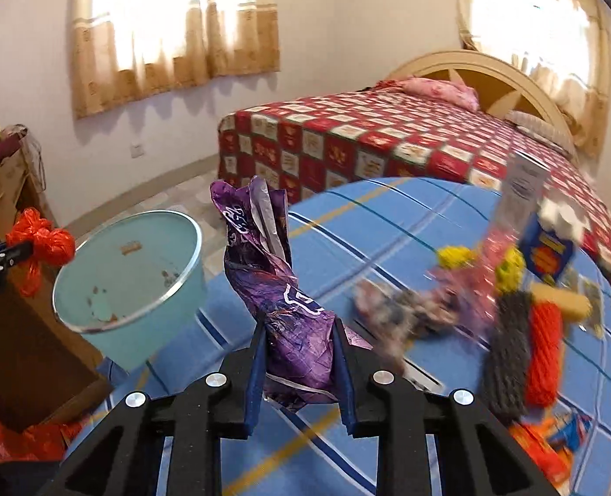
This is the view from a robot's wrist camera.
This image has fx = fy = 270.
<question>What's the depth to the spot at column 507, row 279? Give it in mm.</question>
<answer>216 millimetres</answer>
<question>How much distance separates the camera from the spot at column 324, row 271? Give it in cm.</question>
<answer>25 centimetres</answer>
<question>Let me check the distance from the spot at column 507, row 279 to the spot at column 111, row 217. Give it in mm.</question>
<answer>1949 millimetres</answer>
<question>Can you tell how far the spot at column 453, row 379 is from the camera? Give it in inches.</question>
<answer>7 inches</answer>
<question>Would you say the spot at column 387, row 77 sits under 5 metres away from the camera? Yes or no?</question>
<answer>yes</answer>
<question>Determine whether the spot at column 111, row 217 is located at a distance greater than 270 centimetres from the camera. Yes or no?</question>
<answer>no</answer>
